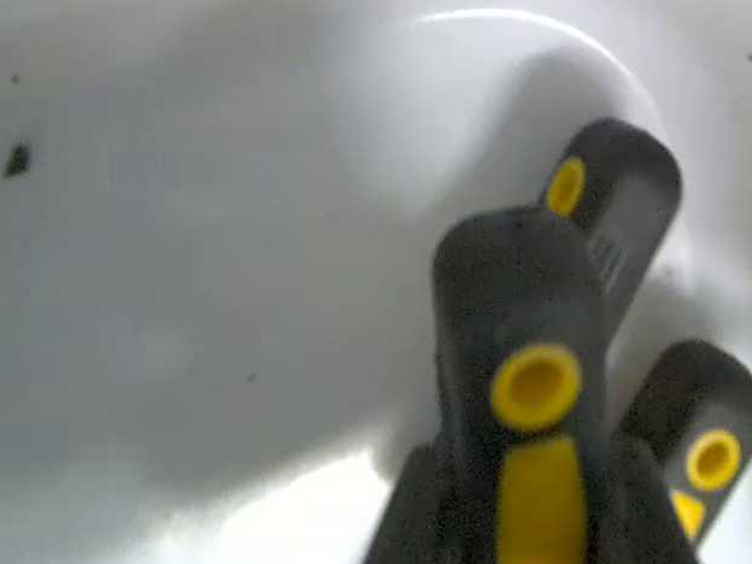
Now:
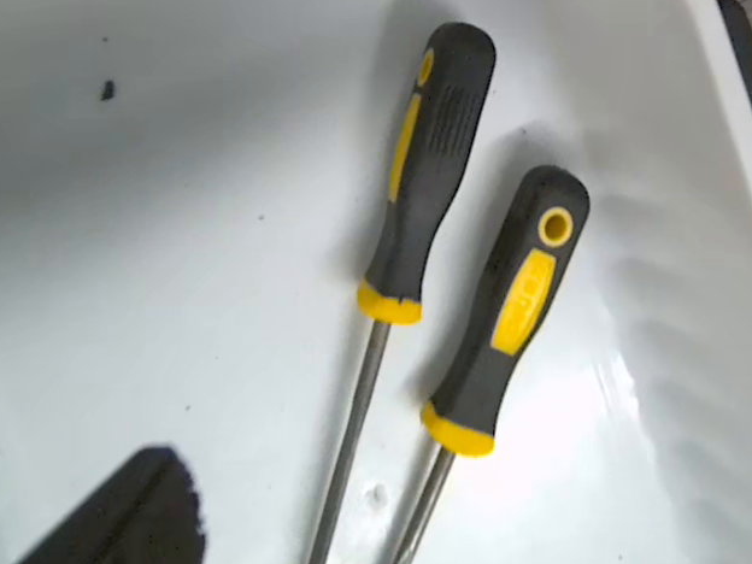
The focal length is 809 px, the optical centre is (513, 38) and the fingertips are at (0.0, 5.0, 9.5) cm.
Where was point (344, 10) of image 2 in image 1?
[435, 65]
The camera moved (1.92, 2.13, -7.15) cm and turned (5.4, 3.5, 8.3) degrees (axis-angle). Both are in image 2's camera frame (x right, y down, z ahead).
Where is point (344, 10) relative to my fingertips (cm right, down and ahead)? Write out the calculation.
In image 1: (435, 65)
Lens distortion: small
Without the rotation = (435, 65) rotated by (-5.4, -3.5, -8.3) degrees = (394, 157)
Shift in y = 157 − 10 = 147 px
Pixels from centre = 157 − 38 = 119 px
Depth = (focal length × move down − pixels from centre × move ahead) / shift = (809 × 2.13 − 119 × (-7.15)) / 147 = (1723.17 − (-850.85)) / 147 = 2574.02 / 147 = 17.5 cm
Right of the camera = (x − centre x) × depth / focal length = (344 − 513) × 17.5 / 809 = -3.7 cm
Down from the camera = (y − centre y) × depth / focal length = (10 − 38) × 17.5 / 809 = -0.6 cm
From the fingertips = (right, down, depth) − fingertips = (-3.7, -0.6, 17.5) − (0.0, 5.0, 9.5) = (-3.7, -5.6, 8.0) cm
Would closing now pinch that exact spot? no
